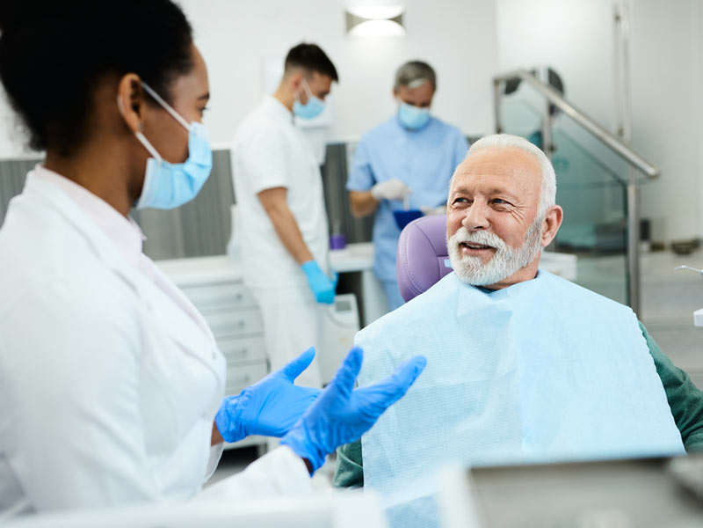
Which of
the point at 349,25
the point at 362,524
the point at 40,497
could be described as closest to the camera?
the point at 362,524

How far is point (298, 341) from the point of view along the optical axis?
8.66 feet

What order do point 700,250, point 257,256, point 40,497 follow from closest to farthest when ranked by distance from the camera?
point 40,497
point 257,256
point 700,250

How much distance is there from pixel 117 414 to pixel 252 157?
1.90 metres

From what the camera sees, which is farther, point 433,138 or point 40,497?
point 433,138

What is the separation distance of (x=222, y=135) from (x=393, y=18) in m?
1.11

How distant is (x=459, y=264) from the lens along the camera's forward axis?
4.78ft

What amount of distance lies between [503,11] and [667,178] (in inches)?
68.8

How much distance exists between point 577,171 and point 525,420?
2338 mm

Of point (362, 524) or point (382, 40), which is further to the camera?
point (382, 40)

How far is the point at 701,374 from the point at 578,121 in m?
1.34

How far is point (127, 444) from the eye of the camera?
0.70 meters

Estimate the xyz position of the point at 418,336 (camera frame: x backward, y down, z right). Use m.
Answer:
(-1.36, 0.16, 0.15)

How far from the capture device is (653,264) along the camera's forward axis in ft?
13.2

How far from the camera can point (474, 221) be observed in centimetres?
145

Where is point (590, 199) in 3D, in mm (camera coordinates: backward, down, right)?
(-3223, -334, 1234)

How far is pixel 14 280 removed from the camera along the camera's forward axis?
0.71 metres

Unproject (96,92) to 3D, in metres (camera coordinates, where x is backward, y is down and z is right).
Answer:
(-0.80, -0.22, -0.33)

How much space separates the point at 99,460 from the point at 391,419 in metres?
0.69

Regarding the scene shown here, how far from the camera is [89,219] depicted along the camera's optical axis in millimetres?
796

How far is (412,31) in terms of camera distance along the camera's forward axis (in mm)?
3445

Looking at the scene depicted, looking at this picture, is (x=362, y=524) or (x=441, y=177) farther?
(x=441, y=177)

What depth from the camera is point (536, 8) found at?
4.70 m
